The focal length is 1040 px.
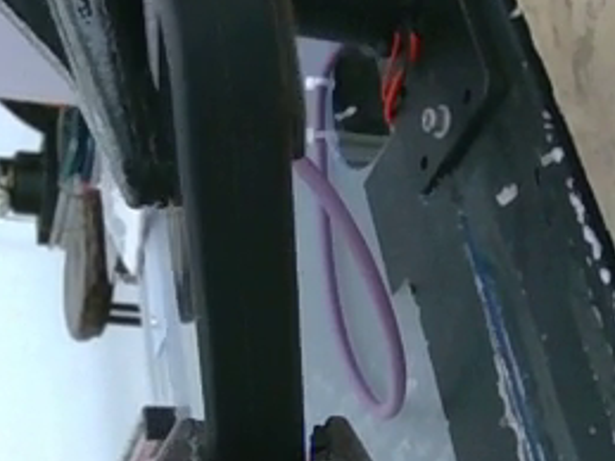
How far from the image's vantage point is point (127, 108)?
148 mm

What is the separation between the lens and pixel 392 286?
0.47 metres

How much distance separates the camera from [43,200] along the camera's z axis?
179.0 cm

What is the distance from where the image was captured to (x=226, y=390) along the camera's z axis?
10.9 centimetres

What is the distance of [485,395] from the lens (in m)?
0.39

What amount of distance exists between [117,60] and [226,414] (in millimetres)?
59

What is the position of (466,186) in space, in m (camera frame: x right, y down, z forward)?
(0.064, -0.017, 0.423)

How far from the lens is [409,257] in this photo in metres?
0.46

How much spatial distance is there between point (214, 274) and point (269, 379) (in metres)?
0.01

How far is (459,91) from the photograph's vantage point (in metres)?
0.42

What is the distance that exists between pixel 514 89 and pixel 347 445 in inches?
11.51

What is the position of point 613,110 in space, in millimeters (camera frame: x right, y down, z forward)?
(100, -39, 345)

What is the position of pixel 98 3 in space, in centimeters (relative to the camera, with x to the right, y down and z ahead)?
(-2.9, -3.1, 14.4)

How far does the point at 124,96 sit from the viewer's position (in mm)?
147

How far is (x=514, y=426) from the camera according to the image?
371mm

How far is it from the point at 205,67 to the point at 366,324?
0.40 meters
